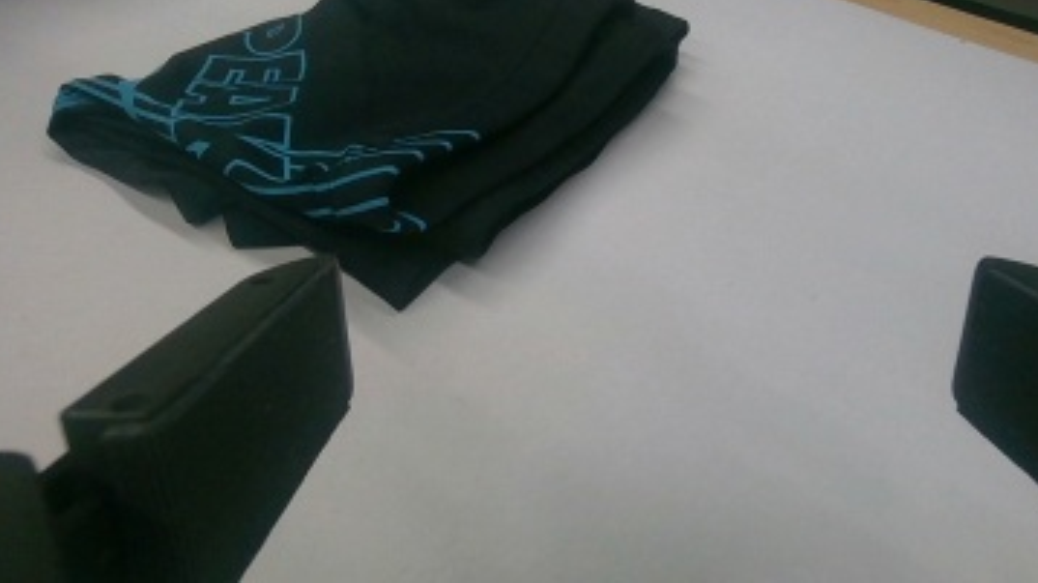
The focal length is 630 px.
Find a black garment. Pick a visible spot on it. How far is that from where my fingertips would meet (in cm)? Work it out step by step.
Where the fingertips would meet: at (628, 271), depth ≈ 11.2 cm
Black garment: at (372, 126), depth ≈ 24.0 cm
Forward = object depth − fingertip depth = 24.0 − 11.2 = 12.8 cm
Right of the fingertips ≈ -8.7 cm
Down from the fingertips ≈ -4.8 cm
Total distance = √(forward² + right² + down²) = √(12.8² + (-8.7)² + (-4.8)²) = 16.2 cm
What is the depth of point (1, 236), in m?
0.202
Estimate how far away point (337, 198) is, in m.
0.195
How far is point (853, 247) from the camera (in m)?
0.237
